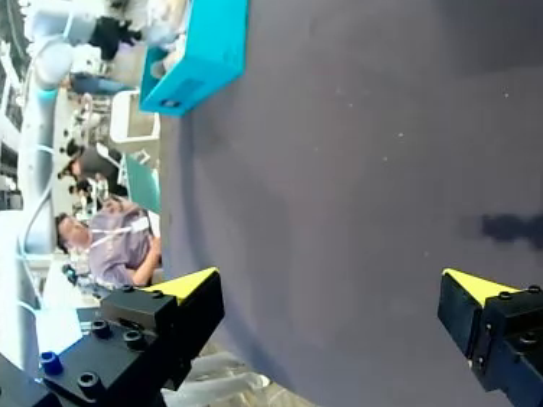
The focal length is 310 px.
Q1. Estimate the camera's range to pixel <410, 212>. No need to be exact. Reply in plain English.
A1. Pixel <410, 212> appears at a camera distance of 32 centimetres.

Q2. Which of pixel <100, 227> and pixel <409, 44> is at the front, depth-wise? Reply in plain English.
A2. Of pixel <409, 44> and pixel <100, 227>, the one nearer the lens is pixel <409, 44>.

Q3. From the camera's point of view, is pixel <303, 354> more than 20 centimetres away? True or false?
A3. True.

